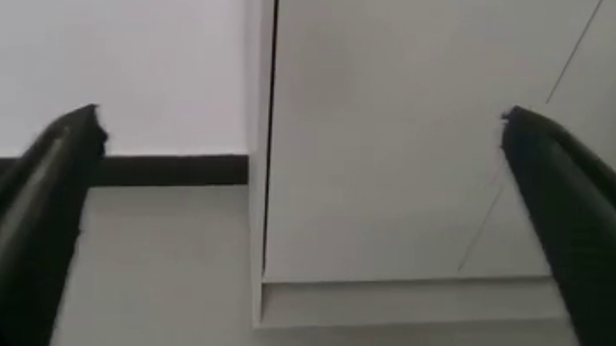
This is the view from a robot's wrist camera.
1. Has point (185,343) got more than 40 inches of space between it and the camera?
no
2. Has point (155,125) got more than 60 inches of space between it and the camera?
no
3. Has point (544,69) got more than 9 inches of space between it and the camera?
yes
